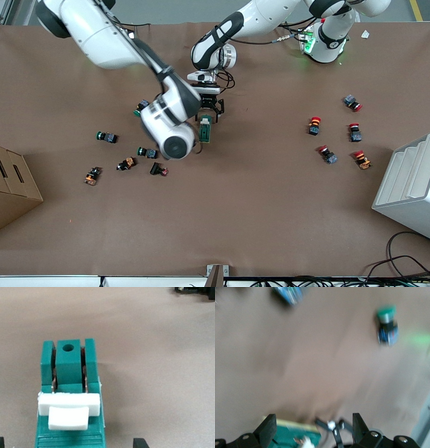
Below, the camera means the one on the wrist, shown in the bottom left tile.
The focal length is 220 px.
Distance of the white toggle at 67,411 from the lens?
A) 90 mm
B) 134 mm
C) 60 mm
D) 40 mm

B)

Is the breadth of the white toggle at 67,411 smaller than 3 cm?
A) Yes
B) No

A)

